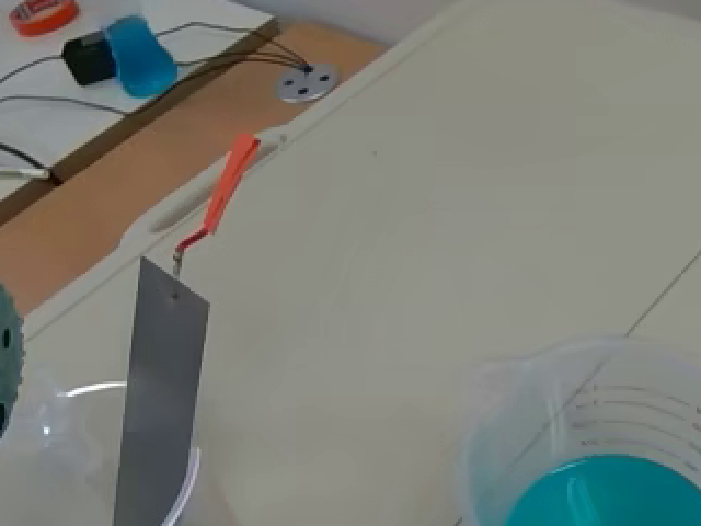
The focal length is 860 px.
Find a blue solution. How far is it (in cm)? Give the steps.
Location: (145, 71)
Opposite edges: (121, 18), (158, 93)
Size in the image = √((158 - 121)² + (93 - 18)²) = 84 px
True size ≈ 9.1 cm
Distance = focal length · true size / size in the image = 860 · 9.1 / 84 = 93.2 cm
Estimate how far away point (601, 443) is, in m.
0.30
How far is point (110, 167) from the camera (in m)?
0.94
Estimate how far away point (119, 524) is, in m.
0.31
